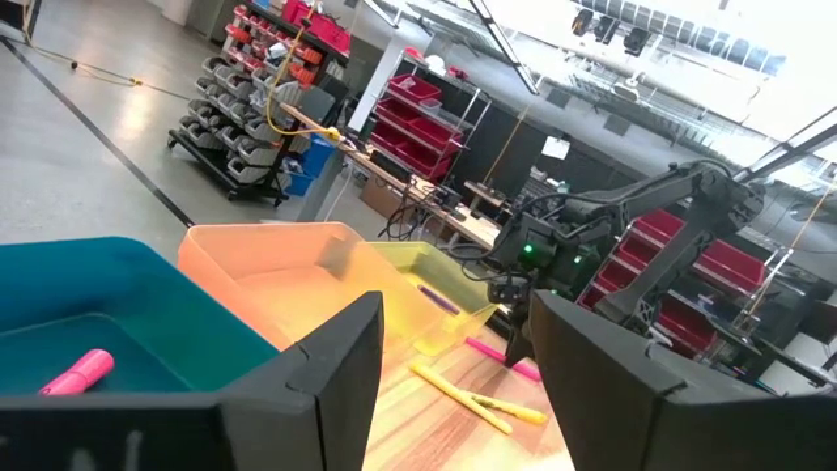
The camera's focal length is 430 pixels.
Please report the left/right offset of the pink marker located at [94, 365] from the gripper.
21.8 cm to the left

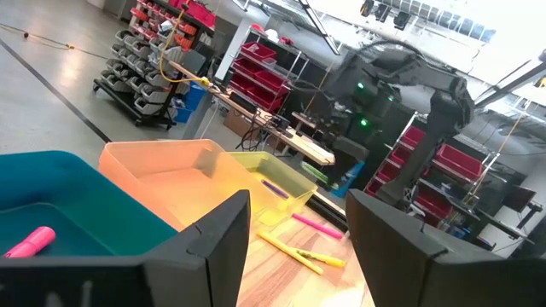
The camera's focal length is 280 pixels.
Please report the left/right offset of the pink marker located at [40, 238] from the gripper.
23.1 cm to the left

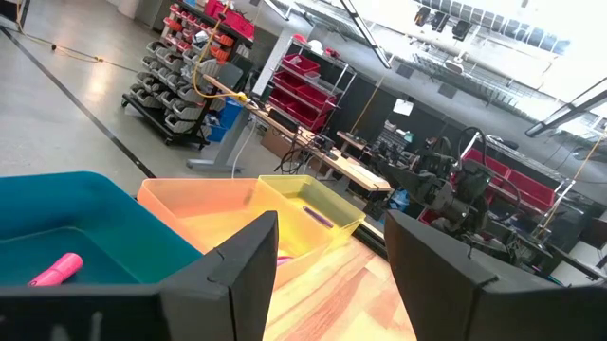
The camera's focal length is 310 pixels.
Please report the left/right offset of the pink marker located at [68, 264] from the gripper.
21.9 cm to the left

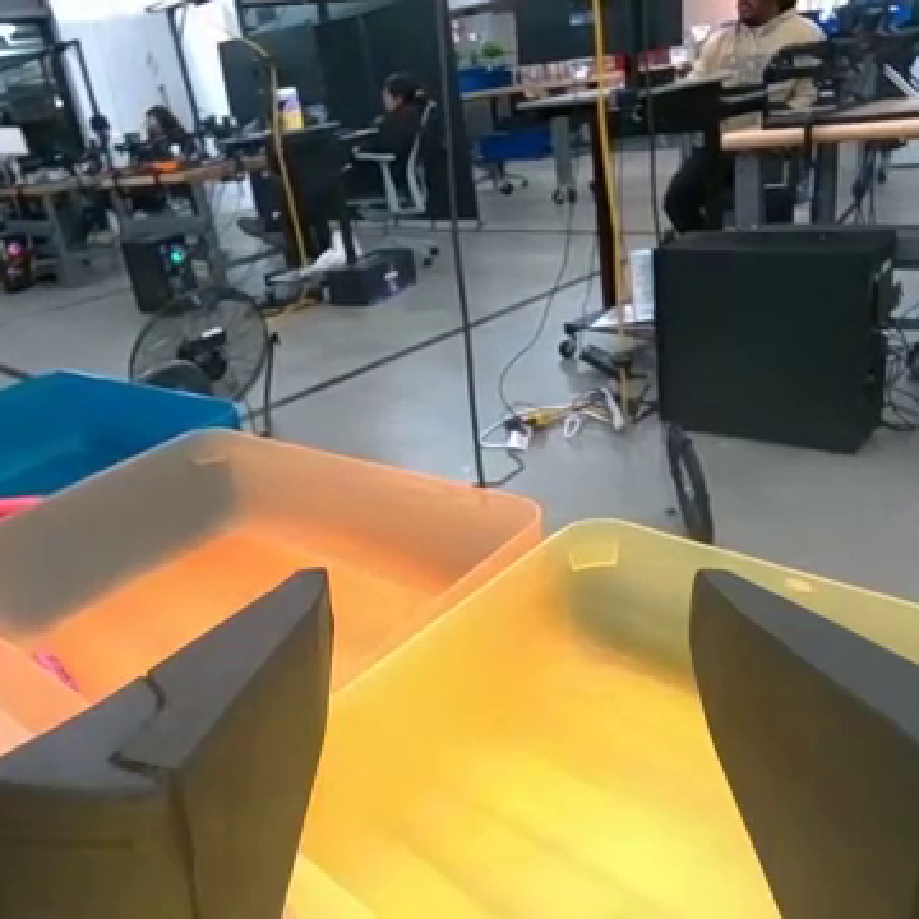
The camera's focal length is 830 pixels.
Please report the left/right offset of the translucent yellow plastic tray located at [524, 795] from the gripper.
2.0 cm to the right

